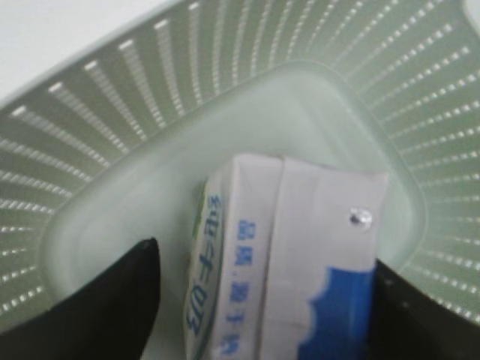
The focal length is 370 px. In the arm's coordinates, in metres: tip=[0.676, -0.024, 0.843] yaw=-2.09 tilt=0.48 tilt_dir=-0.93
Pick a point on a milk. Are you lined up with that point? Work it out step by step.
Milk: at (285, 256)
Where the gripper would land: (249, 269)
Error right in the image: about -0.001 m
Error up in the image: about 0.011 m
Image right, in the arm's axes = (cos(yaw), sin(yaw)) = (cos(-2.09), sin(-2.09)) = (-0.496, -0.868)
Image up, in the arm's axes = (-sin(yaw), cos(yaw)) = (0.868, -0.496)
Move = error right * image right + error up * image up = -0.001 * (-0.496, -0.868) + 0.011 * (0.868, -0.496) = (0.010, -0.005) m
Target = tip + move = (0.676, -0.024) + (0.010, -0.005) = (0.686, -0.029) m
Length of the move = sqrt(0.010^2 + (-0.005)^2) = 0.011 m
Lined up (within 0.02 m)? 0.011 < 0.02, so yes
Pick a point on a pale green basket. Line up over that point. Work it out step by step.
Pale green basket: at (113, 135)
Where the gripper would land: (249, 269)
Error right in the image: about -0.050 m
Error up in the image: about 0.049 m
Image right, in the arm's axes = (cos(yaw), sin(yaw)) = (cos(-2.09), sin(-2.09)) = (-0.496, -0.868)
Image up, in the arm's axes = (-sin(yaw), cos(yaw)) = (0.868, -0.496)
Move = error right * image right + error up * image up = -0.050 * (-0.496, -0.868) + 0.049 * (0.868, -0.496) = (0.067, 0.019) m
Target = tip + move = (0.676, -0.024) + (0.067, 0.019) = (0.743, -0.005) m
Length of the move = sqrt(0.067^2 + 0.019^2) = 0.070 m
Lined up before moving (within 0.02 m)? 0.070 >= 0.02, so no
